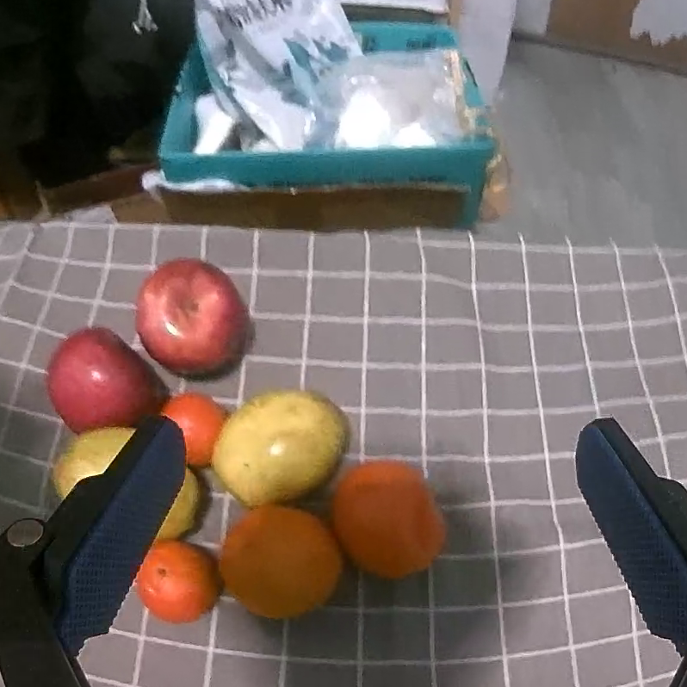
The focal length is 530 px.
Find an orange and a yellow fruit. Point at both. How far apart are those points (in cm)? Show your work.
Orange: pixel (384, 512), depth ≈ 24.4 cm
Yellow fruit: pixel (283, 442), depth ≈ 26.2 cm
Gap in the image plane ≈ 6.0 cm
Depth gap = 26.2 - 24.4 = 1.8 cm
Total distance = √(gap in the image plane² + depth gap²) = √(6.0² + 1.8²) = 6.3 cm
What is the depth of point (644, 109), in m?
1.330
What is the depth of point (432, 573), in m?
0.271
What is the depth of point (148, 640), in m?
0.225
